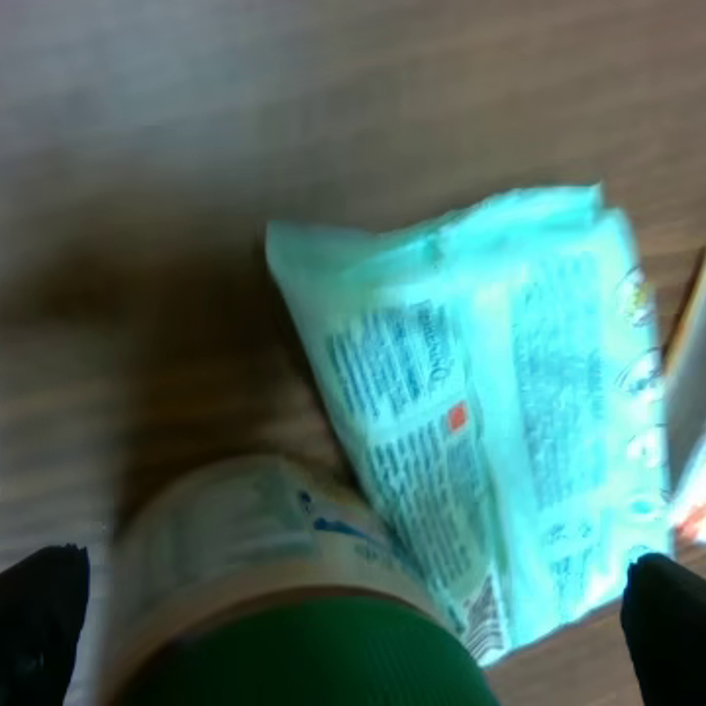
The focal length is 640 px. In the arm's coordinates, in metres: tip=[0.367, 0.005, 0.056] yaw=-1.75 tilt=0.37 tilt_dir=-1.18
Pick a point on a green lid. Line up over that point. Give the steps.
Green lid: pixel (353, 650)
Going straight down, the gripper lands at: (349, 568)
Offset right in the image ≈ -0.003 m
Offset up in the image ≈ -0.005 m
Image right, in the arm's axes = (cos(yaw), sin(yaw)) = (cos(-1.75), sin(-1.75)) = (-0.178, -0.984)
Image up, in the arm's axes = (-sin(yaw), cos(yaw)) = (0.984, -0.178)
Move = offset right · image right + offset up · image up = -0.003 · (-0.178, -0.984) + (-0.005) · (0.984, -0.178) = (-0.004, 0.004) m
Target = tip + move = (0.367, 0.005) + (-0.004, 0.004) = (0.363, 0.009) m
Distance to move = √((-0.004)² + 0.004²) = 0.006 m
Lined up to begin with (within 0.02 m)? 0.006 < 0.02, so yes
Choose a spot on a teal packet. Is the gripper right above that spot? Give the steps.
Teal packet: pixel (475, 322)
Going straight down, the gripper lands at: (349, 568)
Offset right in the image ≈ 0.036 m
Offset up in the image ≈ 0.032 m
Image right, in the arm's axes = (cos(yaw), sin(yaw)) = (cos(-1.75), sin(-1.75)) = (-0.178, -0.984)
Image up, in the arm's axes = (-sin(yaw), cos(yaw)) = (0.984, -0.178)
Move = offset right · image right + offset up · image up = 0.036 · (-0.178, -0.984) + 0.032 · (0.984, -0.178) = (0.025, -0.041) m
Target = tip + move = (0.367, 0.005) + (0.025, -0.041) = (0.392, -0.036) m
Distance to move = √(0.025² + (-0.041)²) = 0.048 m
Lined up (within 0.02 m)? 0.048 ≥ 0.02, so no
